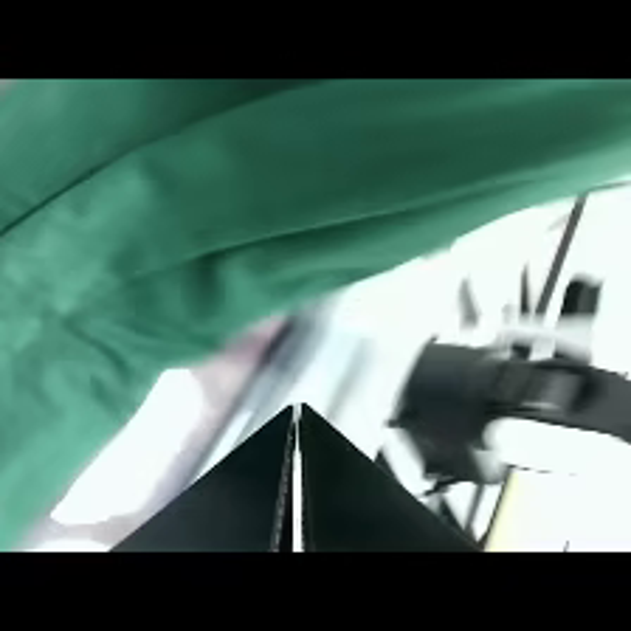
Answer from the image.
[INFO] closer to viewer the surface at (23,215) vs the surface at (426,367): surface at (23,215)
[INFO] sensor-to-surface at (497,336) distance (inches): 31.5
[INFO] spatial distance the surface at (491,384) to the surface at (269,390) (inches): 7.9
